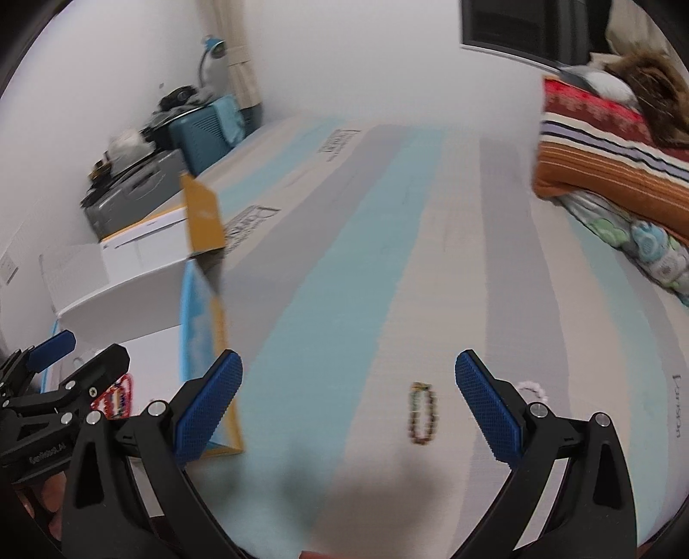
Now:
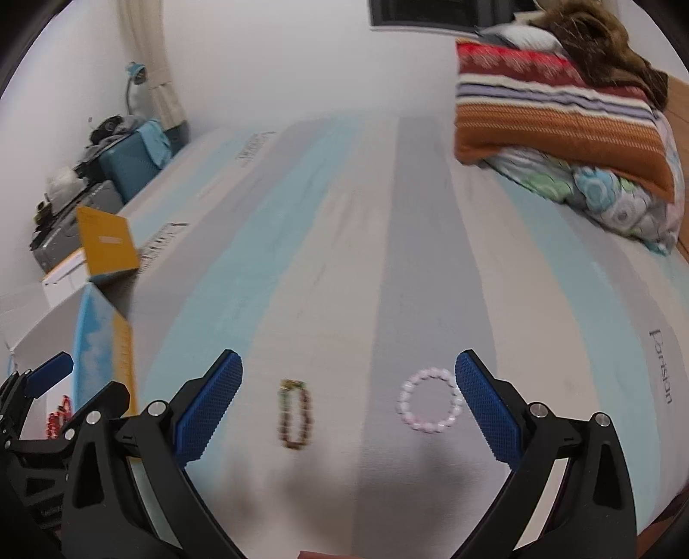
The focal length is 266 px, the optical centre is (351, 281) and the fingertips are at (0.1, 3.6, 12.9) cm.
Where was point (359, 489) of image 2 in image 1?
[468, 486]
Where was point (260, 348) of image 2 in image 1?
[386, 350]
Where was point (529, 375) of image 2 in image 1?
[590, 394]
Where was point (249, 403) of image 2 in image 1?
[377, 401]
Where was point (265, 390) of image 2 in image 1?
[394, 390]
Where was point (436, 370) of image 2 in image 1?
[531, 383]
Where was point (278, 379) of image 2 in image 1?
[408, 381]
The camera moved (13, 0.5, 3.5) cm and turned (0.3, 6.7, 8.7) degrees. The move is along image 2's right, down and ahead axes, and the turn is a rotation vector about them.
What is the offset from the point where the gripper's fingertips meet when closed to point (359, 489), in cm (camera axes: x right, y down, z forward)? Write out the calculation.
Match in image 1: (468, 486)
Lens distortion: too large to triangulate
Estimated depth ≈ 18.8 cm
Right of the camera ≈ 0.8 cm
Down from the camera ≈ 19.2 cm
Offset = (right, down, depth) - fingertips = (0.8, 19.2, 18.8) - (0.1, 3.6, 12.9) = (0.7, 15.6, 5.9) cm
Between the fingers? no
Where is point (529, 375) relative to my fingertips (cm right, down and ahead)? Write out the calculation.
Match in image 1: (590, 394)
Lens distortion: too large to triangulate
Estimated depth ≈ 24.5 cm
Right of the camera ≈ 20.9 cm
Down from the camera ≈ 11.1 cm
Offset = (right, down, depth) - fingertips = (20.9, 11.1, 24.5) - (0.1, 3.6, 12.9) = (20.8, 7.5, 11.6) cm
Between the fingers? no
